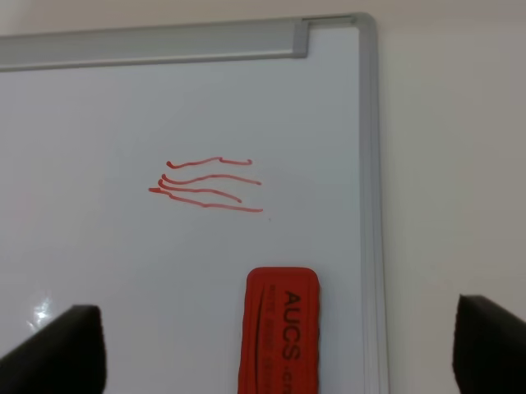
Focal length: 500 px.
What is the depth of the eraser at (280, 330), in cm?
38.2
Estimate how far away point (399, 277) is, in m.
0.42
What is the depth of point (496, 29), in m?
0.51
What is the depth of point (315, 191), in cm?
45.5
